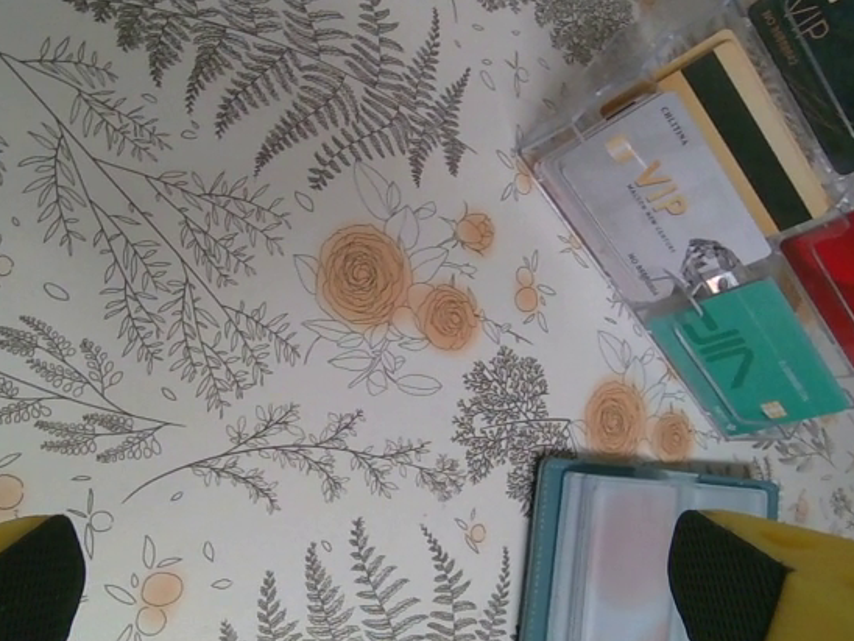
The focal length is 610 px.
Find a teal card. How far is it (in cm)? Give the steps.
Pixel: (742, 353)
Opposite edges: (696, 396), (803, 329)
Size in the image = √((803 - 696)² + (396 - 329)²) = 126 px
Physical size ≈ 5.8 cm
Depth = focal length × physical size / size in the image = 610 × 5.8 / 126 = 28.1 cm
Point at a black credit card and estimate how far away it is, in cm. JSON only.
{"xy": [804, 21], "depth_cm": 23.6}
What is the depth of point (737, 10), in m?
0.242
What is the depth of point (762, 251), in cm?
25.9
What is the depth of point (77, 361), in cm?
18.9
